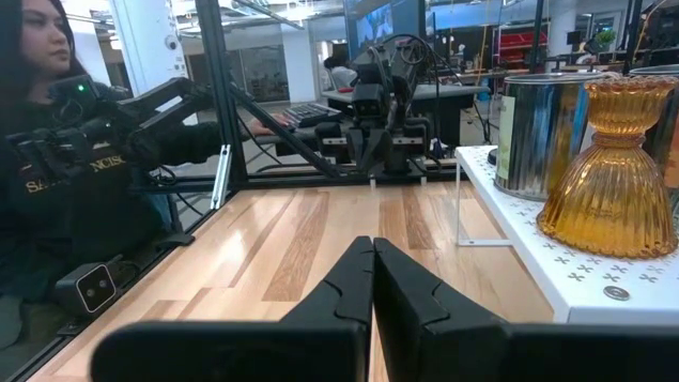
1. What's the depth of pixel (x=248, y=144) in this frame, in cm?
79.3 cm
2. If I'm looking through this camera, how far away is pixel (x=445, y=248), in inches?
18.8 in
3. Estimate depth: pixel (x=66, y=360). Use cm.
33.1 cm
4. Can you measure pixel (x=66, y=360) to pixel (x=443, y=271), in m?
0.404 m
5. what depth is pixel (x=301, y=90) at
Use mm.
4345 mm
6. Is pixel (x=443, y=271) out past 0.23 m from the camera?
yes
